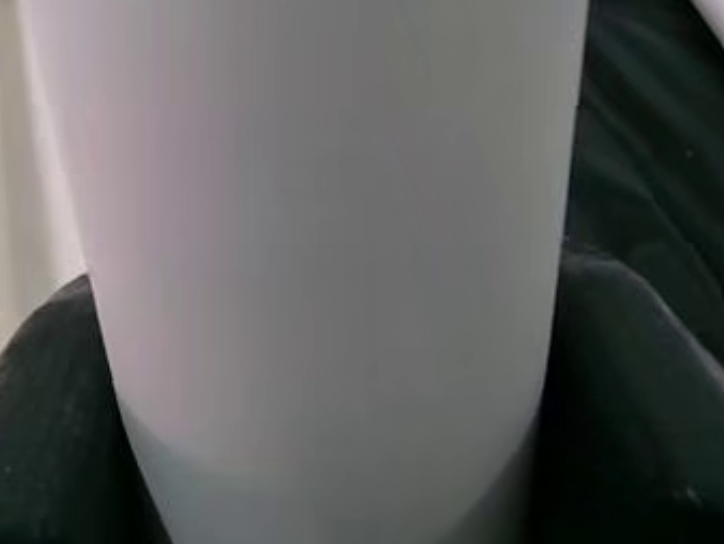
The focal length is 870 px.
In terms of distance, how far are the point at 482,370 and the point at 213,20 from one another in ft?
0.095

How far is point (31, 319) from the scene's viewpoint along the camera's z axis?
7.0 centimetres

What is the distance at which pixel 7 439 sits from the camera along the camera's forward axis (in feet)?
0.195

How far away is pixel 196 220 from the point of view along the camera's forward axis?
53 millimetres

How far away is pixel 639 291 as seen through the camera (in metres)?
0.073

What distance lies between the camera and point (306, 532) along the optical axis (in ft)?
0.209

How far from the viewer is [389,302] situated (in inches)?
2.17

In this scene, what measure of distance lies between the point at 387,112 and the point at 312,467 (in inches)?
0.97

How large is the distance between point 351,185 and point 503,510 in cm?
3.0

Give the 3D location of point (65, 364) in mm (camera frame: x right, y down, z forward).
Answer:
(-22, 7, 64)

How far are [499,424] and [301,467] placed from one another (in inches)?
0.56

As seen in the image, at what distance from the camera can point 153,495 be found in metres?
0.067

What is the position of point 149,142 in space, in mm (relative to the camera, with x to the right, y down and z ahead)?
(-13, -8, 52)

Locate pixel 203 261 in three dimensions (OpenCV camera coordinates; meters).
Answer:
(-0.010, -0.001, 0.054)

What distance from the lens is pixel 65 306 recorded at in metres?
0.070

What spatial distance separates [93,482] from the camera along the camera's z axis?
0.061 meters
